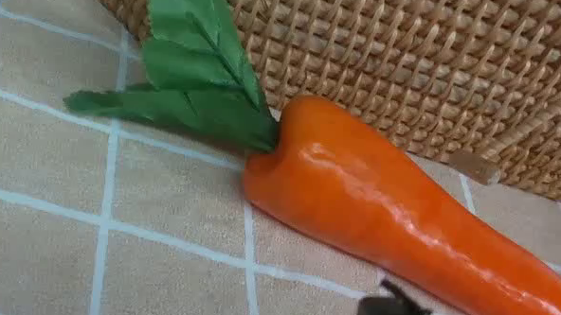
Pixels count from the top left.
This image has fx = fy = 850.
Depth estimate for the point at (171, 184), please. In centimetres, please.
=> 28.3 cm.
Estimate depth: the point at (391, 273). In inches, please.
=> 11.8 in.
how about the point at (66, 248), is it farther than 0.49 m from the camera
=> No.
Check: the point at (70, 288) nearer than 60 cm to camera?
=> Yes.
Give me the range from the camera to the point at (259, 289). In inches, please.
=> 10.6 in.
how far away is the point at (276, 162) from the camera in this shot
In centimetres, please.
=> 25.7 cm.
